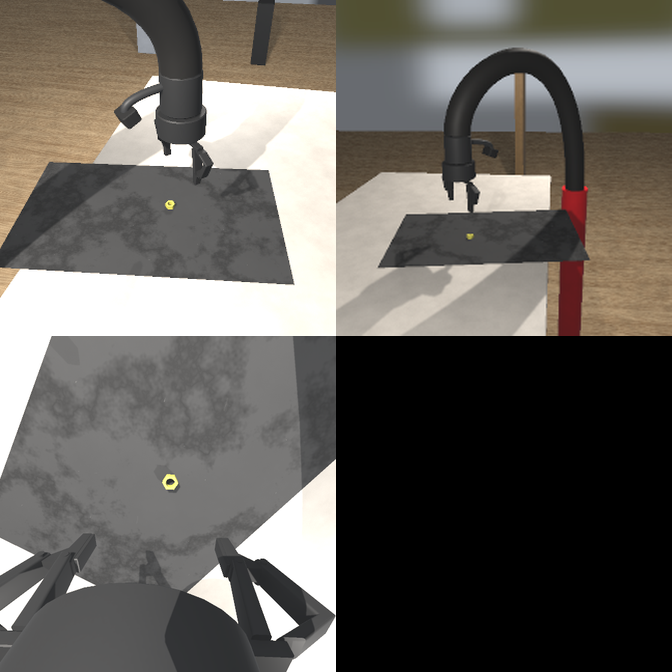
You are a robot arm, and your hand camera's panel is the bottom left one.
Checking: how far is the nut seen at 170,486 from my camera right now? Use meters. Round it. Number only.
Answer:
0.22
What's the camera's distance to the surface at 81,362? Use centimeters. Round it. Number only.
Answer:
18
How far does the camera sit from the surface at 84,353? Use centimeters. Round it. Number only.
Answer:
17
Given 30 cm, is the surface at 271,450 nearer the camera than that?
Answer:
Yes.
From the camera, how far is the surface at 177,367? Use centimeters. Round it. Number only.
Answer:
18
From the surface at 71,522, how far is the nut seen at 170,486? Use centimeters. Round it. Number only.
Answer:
14
